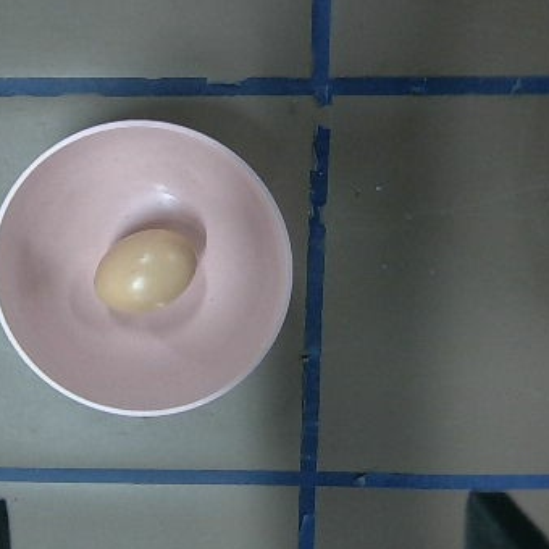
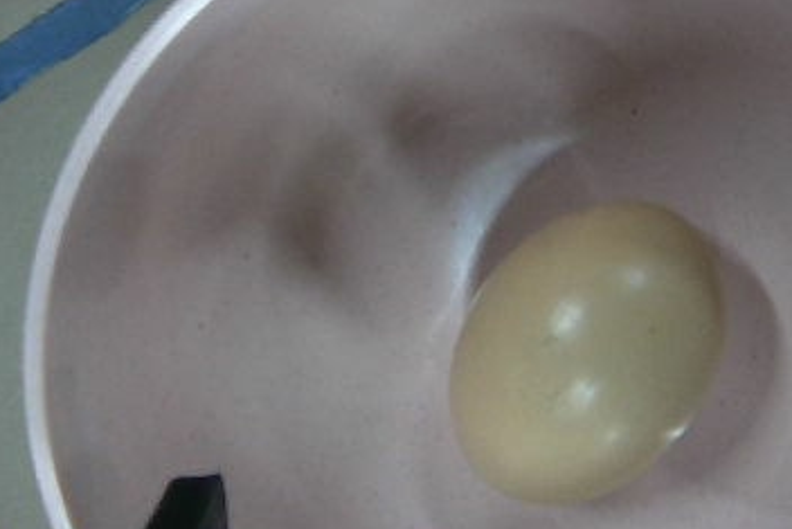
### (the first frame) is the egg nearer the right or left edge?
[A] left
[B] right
A

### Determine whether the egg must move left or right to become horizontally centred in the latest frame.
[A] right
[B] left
B

